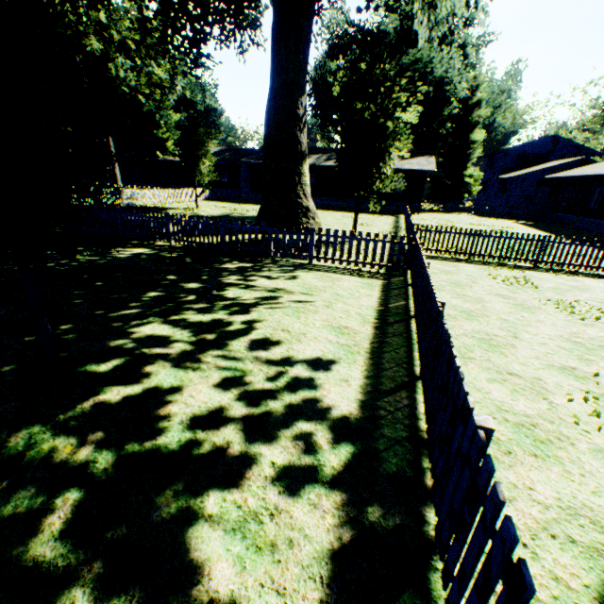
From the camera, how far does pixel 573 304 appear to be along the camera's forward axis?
27.6ft

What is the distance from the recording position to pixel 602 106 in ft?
216

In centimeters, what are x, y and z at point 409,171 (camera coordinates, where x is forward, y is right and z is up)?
(3183, 1129, 1378)

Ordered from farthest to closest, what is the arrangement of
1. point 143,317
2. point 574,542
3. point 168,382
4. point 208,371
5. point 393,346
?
point 143,317 → point 393,346 → point 208,371 → point 168,382 → point 574,542

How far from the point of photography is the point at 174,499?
279 centimetres

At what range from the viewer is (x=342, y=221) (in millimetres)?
23625

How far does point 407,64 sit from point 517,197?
2226cm

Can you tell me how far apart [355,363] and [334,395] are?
0.94m

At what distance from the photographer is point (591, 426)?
398 cm

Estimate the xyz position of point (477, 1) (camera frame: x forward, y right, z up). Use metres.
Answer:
(12.27, 7.11, 12.21)

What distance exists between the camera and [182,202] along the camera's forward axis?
3161 cm

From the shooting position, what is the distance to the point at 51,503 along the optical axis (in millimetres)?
2697

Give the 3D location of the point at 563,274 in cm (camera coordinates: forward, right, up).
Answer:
(1161, 1007, 107)

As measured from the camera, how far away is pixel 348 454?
3357 mm

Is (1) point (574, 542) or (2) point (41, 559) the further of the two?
(1) point (574, 542)

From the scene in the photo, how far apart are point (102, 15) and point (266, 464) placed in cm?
4695

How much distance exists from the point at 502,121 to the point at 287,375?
336 ft

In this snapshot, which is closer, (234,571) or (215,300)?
(234,571)

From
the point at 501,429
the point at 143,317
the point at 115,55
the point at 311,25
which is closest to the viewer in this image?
the point at 501,429

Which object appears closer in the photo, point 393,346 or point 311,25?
point 393,346

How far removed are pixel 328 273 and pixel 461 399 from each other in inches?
303

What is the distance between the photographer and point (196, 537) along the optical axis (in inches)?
98.7

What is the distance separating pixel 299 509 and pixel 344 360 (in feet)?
8.61
